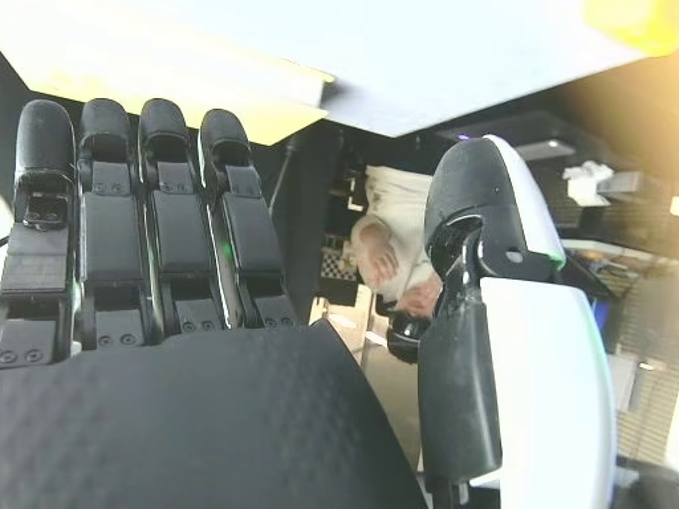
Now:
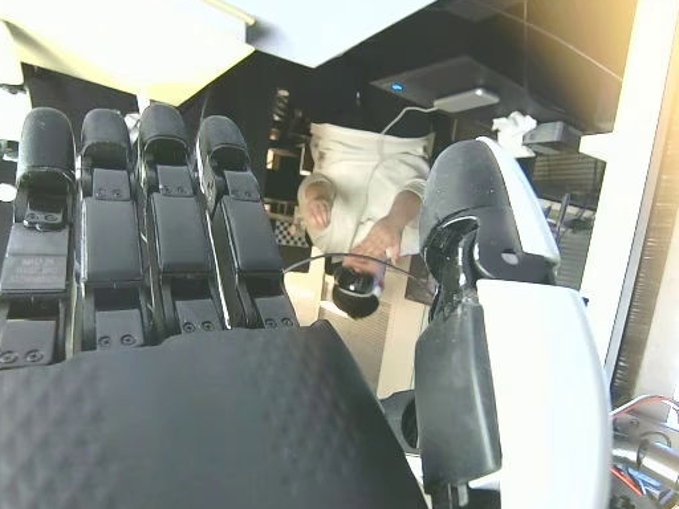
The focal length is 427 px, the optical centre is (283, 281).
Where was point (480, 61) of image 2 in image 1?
[557, 115]
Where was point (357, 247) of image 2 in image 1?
[412, 289]
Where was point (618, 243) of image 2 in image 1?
out of view
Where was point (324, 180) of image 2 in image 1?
[378, 222]
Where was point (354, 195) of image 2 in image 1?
[410, 237]
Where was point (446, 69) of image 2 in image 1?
[519, 122]
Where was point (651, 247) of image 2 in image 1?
out of view
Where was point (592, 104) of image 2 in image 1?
[675, 153]
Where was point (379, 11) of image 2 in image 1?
[476, 95]
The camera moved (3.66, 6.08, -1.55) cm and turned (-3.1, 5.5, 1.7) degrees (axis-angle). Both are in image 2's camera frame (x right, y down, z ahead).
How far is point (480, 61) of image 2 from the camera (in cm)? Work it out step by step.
Same point in image 1: (557, 115)
Lens distortion: too large to triangulate
Estimated depth ≈ 75.7 cm
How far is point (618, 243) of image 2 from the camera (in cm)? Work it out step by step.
Same point in image 1: out of view, so can't triangulate
Estimated depth ≈ 42.9 cm
